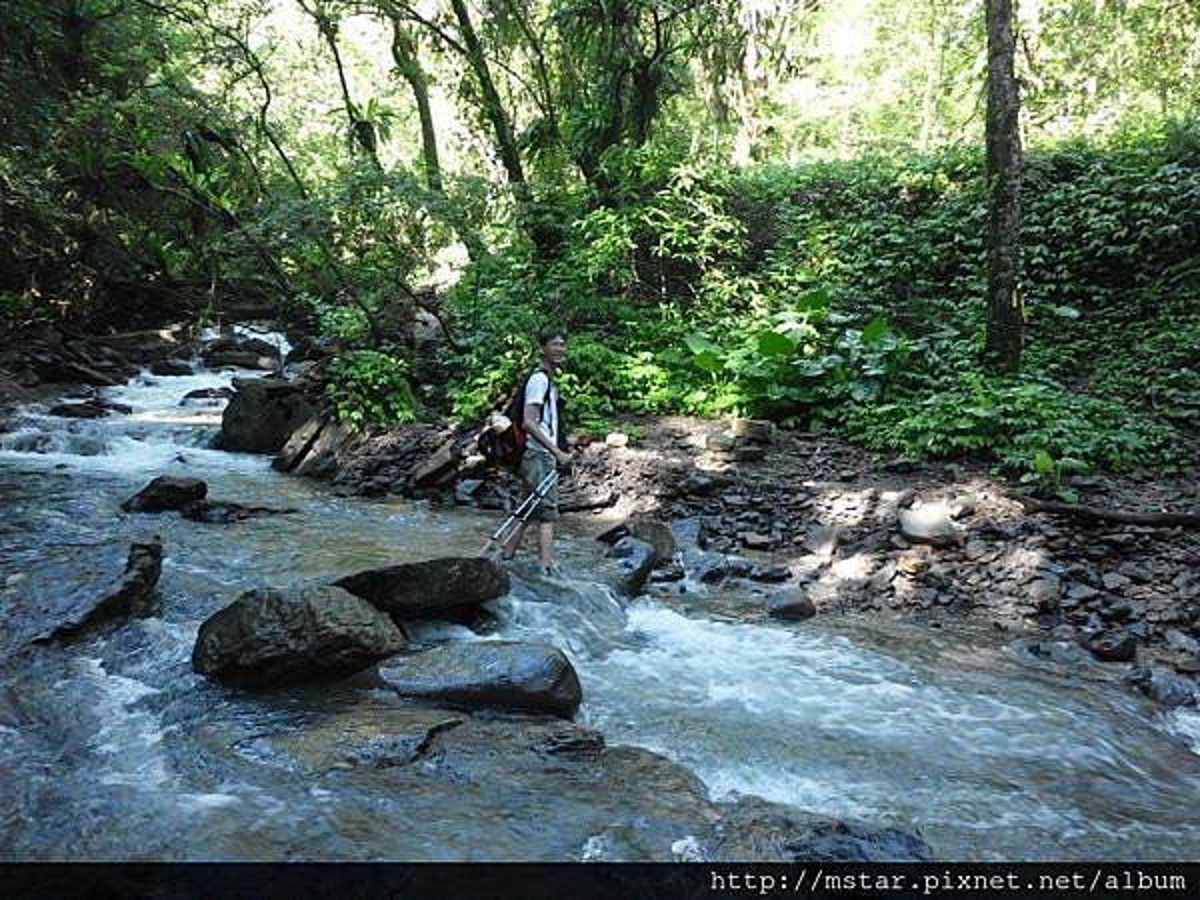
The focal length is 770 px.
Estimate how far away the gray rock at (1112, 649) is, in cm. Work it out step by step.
Edges: (1086, 646), (1137, 646)
Real span ≈ 40.2 cm
Apparent span = 1137 − 1086 = 51 px
Distance from the camera = focal length × real span / apparent span = 770 × 40.2 / 51 = 606.9 cm
